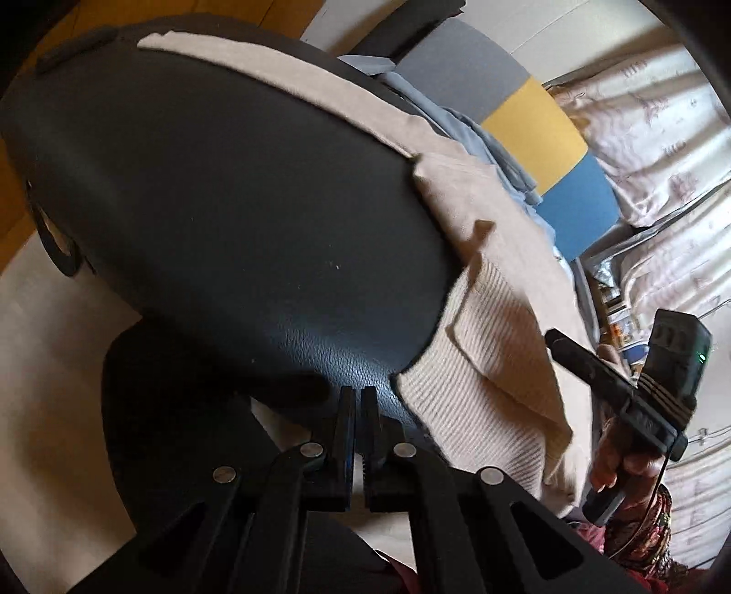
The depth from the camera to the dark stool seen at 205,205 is 5 in.
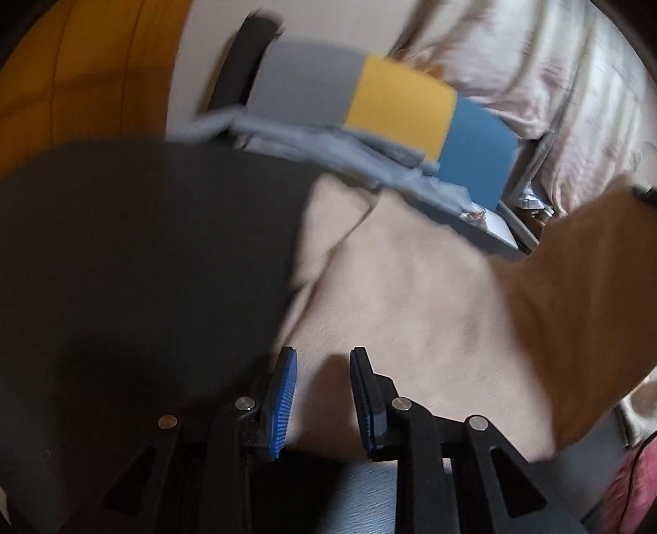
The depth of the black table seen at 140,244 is 7 in.
